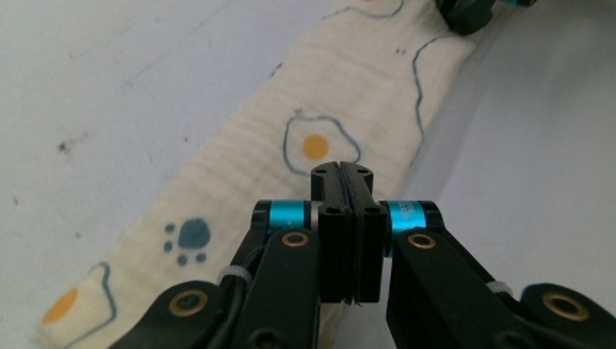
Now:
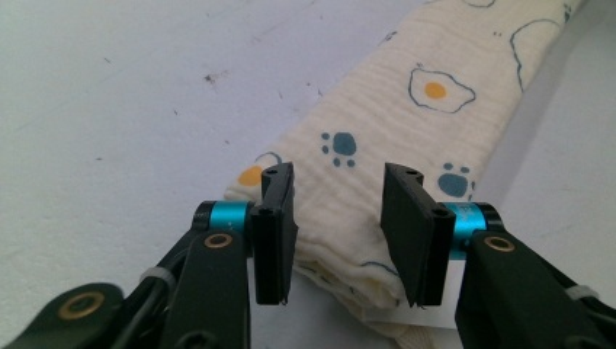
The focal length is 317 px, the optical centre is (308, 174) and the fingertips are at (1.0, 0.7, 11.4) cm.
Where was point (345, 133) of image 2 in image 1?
[196, 219]
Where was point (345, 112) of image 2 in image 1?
[199, 190]
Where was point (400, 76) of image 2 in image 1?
[273, 131]
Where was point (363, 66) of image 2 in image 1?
[233, 119]
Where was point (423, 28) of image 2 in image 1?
[310, 56]
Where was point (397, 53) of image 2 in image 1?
[273, 97]
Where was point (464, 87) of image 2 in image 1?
[350, 139]
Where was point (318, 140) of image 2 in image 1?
[161, 235]
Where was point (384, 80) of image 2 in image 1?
[254, 139]
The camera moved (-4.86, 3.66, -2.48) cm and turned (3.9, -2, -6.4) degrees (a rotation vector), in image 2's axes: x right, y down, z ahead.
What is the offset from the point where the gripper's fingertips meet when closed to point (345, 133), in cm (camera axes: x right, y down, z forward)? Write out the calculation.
In image 1: (196, 219)
Lens distortion: small
Without the rotation = (196, 219) rotated by (-3.9, 2, 6.4) degrees = (202, 228)
Parallax in x = 202 - 345 = -143 px
Pixels from centre = 202 - 308 = -106 px
Depth = (focal length · move right - pixels from centre · move ahead) / parallax = (317 · (-4.86) - (-106) · (-2.48)) / (-143) = (-1540.62 - 262.88) / (-143) = -1803.5 / (-143) = 12.6 cm
Right of the camera = (x - centre x) · depth / focal length = (345 - 308) · 12.6 / 317 = 1.5 cm
Down from the camera = (y - centre y) · depth / focal length = (133 - 174) · 12.6 / 317 = -1.6 cm
From the fingertips = (right, down, depth) - fingertips = (1.5, -1.6, 12.6) - (1.0, 0.7, 11.4) = (0.5, -2.3, 1.2) cm
Between the fingers? no
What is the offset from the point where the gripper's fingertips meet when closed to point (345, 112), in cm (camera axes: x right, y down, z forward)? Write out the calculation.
In image 1: (199, 190)
Lens distortion: small
Without the rotation = (199, 190) rotated by (-3.9, 2, 6.4) degrees = (208, 200)
Parallax in x = 208 - 345 = -137 px
Pixels from centre = 208 - 308 = -100 px
Depth = (focal length · move right - pixels from centre · move ahead) / parallax = (317 · (-4.86) - (-100) · (-2.48)) / (-137) = (-1540.62 - 248) / (-137) = -1788.62 / (-137) = 13.1 cm
Right of the camera = (x - centre x) · depth / focal length = (345 - 308) · 13.1 / 317 = 1.5 cm
Down from the camera = (y - centre y) · depth / focal length = (112 - 174) · 13.1 / 317 = -2.6 cm
From the fingertips = (right, down, depth) - fingertips = (1.5, -2.6, 13.1) - (1.0, 0.7, 11.4) = (0.5, -3.3, 1.7) cm
Between the fingers? no
